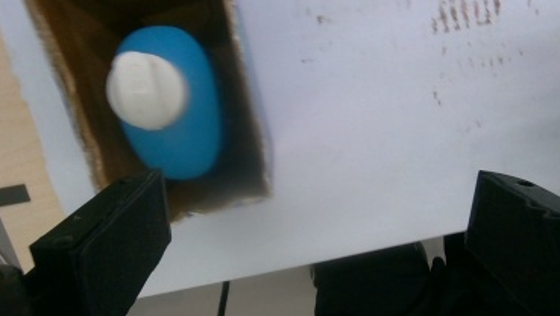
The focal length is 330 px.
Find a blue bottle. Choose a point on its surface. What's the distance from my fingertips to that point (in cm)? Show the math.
Where the fingertips would meet: at (312, 181), depth ≈ 11.4 cm
Blue bottle: at (161, 82), depth ≈ 14.8 cm
Ahead = object depth - fingertip depth = 14.8 - 11.4 = 3.4 cm
Right of the fingertips ≈ -6.5 cm
Down from the fingertips ≈ -4.2 cm
Straight-line distance = √(ahead² + right² + down²) = √(3.4² + (-6.5)² + (-4.2)²) = 8.5 cm
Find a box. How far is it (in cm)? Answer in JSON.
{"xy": [88, 11], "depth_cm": 21.4}
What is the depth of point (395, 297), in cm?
48.7
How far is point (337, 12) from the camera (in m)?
0.325
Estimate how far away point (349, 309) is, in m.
0.497
